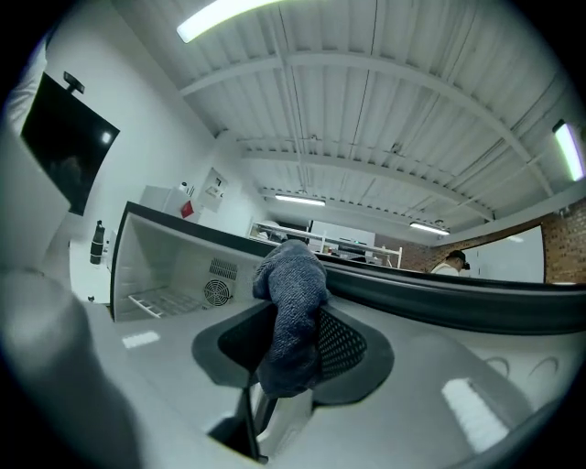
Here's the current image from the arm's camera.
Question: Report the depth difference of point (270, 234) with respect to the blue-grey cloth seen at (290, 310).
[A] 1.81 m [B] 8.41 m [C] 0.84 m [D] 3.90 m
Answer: D

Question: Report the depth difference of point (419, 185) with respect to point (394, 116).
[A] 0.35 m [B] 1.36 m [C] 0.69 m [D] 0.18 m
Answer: C

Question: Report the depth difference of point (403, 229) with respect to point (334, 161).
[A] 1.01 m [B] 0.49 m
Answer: A

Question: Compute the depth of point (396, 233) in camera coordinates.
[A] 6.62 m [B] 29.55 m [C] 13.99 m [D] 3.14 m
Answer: D

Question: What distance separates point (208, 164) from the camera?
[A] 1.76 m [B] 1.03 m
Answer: A

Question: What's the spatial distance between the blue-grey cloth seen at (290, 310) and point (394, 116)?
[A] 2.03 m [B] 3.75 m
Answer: A

